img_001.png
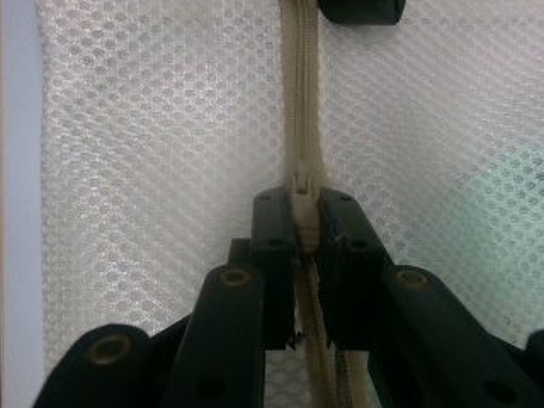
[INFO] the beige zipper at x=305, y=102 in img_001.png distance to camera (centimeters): 11
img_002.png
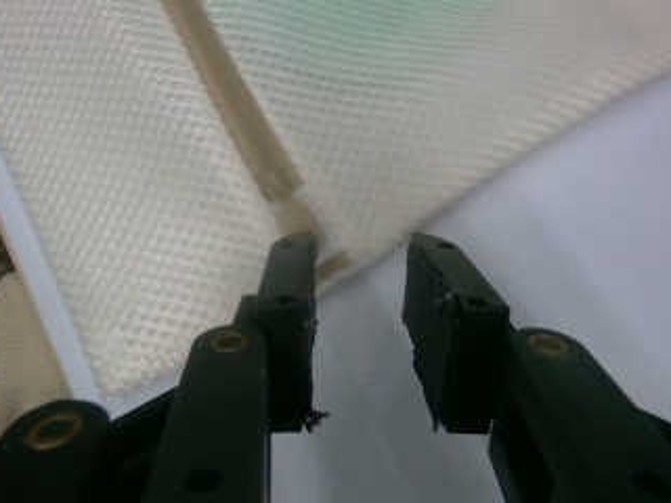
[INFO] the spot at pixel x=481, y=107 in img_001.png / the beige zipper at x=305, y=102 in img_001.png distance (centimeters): 7
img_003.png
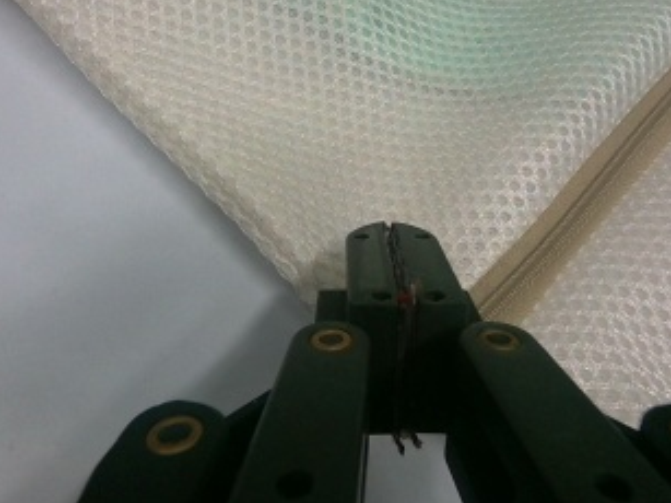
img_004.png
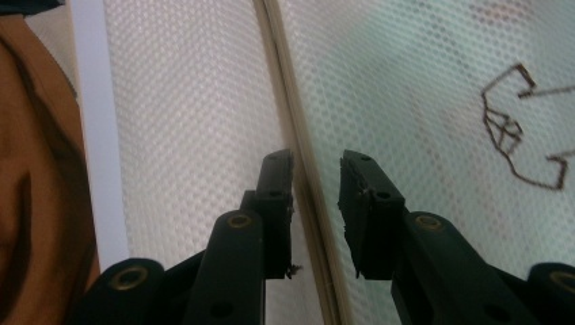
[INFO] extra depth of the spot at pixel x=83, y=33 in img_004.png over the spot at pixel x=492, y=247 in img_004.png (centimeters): 2
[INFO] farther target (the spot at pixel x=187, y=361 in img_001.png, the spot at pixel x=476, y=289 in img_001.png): spot at pixel x=476, y=289 in img_001.png
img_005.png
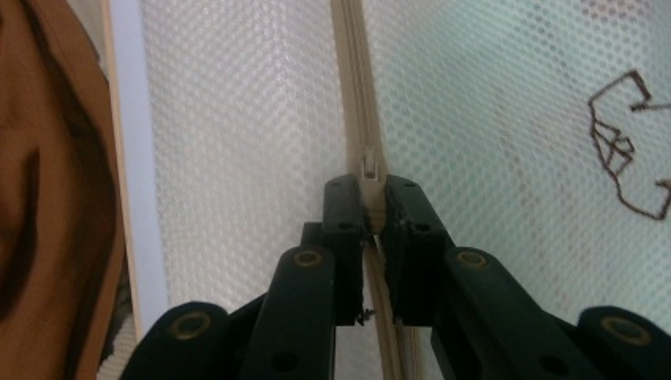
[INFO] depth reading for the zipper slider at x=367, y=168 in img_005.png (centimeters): 10
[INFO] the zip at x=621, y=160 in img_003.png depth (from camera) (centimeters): 14
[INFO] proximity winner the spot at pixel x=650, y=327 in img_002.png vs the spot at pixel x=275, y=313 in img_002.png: spot at pixel x=275, y=313 in img_002.png
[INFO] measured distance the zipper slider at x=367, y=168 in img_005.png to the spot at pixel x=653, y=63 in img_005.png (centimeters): 13
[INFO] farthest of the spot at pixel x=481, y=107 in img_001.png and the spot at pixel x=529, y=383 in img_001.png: spot at pixel x=481, y=107 in img_001.png
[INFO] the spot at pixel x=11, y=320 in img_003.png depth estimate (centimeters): 10
